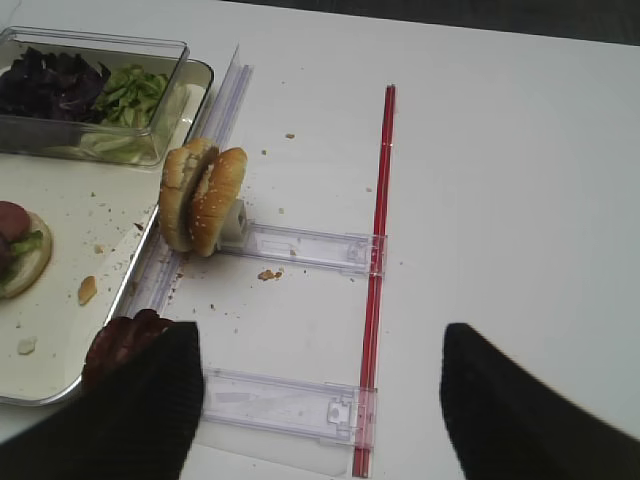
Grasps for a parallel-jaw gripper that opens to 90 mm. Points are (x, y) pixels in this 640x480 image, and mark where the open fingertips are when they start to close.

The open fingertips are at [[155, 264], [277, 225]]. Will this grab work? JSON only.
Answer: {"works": false, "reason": "slips"}

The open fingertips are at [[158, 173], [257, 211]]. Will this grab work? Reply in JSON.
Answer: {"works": true}

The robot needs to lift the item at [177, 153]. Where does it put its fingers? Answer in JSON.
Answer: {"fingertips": [[154, 182], [258, 201]]}

